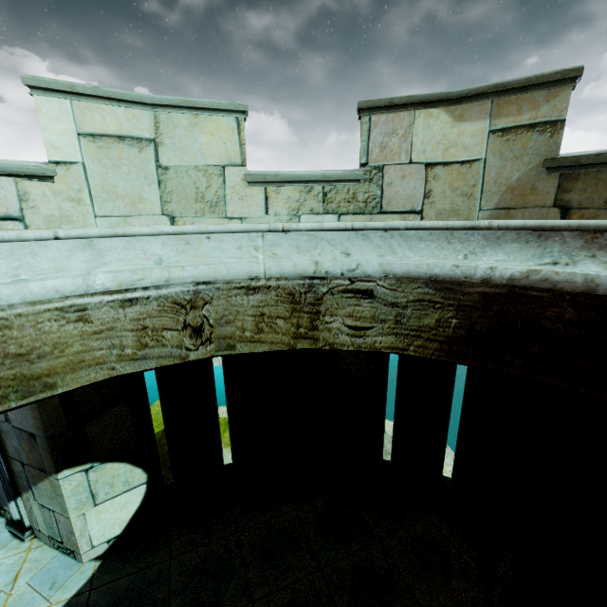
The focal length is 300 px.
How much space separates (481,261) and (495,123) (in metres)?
3.02

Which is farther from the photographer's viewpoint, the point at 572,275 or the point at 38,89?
the point at 38,89

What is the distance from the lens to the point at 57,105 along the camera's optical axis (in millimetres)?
3072

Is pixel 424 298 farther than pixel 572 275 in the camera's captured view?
Yes

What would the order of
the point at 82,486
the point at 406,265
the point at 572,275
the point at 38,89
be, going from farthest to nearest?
1. the point at 82,486
2. the point at 38,89
3. the point at 406,265
4. the point at 572,275

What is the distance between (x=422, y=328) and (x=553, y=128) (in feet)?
10.5

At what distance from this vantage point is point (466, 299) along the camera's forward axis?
4.53 feet

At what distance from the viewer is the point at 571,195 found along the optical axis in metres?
3.17

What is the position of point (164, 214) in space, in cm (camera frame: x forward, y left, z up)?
(379, 173, 111)

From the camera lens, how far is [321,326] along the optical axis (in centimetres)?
161

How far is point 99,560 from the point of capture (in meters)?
4.23

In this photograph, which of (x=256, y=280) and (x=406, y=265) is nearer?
(x=406, y=265)

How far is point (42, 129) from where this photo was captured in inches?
120

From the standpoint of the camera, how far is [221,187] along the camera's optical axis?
12.8 feet

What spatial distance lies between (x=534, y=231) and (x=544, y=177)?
2.79 meters

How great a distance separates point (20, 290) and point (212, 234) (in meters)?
0.76

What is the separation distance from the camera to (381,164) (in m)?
3.86

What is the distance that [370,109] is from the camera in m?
3.71

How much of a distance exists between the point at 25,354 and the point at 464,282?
183 cm

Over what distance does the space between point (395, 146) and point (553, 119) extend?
156cm

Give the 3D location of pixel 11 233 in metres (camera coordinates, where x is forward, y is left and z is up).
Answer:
(1.13, 1.09, 0.26)

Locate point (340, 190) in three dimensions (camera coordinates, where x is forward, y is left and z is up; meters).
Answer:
(4.02, -0.50, 1.50)

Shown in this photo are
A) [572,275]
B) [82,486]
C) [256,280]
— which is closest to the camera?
[572,275]
